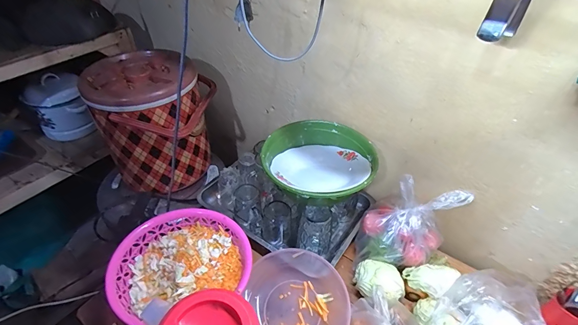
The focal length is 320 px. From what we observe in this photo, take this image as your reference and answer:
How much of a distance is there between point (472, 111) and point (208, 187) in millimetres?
628

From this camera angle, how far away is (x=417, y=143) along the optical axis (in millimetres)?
687

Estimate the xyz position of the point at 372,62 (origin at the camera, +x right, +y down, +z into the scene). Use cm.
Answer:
(17.2, -20.7, 66.5)

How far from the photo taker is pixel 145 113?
0.76 m

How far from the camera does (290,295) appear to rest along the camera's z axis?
0.65 metres

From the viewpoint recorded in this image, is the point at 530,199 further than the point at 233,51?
No

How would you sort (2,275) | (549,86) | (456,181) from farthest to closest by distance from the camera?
(2,275) → (456,181) → (549,86)

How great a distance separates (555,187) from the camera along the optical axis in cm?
56.6

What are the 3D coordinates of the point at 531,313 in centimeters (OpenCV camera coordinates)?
(39.9, 24.8, 53.0)

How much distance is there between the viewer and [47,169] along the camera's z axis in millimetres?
1023

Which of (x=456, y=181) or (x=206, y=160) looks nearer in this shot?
(x=456, y=181)

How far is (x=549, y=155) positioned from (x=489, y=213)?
16.6 centimetres

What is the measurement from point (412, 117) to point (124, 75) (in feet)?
2.31

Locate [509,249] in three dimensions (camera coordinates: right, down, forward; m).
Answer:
(0.469, 0.185, 0.688)

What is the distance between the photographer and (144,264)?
0.67 m

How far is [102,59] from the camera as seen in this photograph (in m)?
0.88

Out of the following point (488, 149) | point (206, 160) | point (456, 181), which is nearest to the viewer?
point (488, 149)

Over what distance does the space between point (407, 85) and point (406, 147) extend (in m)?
0.14

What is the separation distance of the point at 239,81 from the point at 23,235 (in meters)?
1.23

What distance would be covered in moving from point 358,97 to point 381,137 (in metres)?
0.10

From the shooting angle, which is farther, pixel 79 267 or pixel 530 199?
pixel 79 267

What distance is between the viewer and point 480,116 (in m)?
0.58

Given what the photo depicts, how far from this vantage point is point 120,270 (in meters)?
0.62
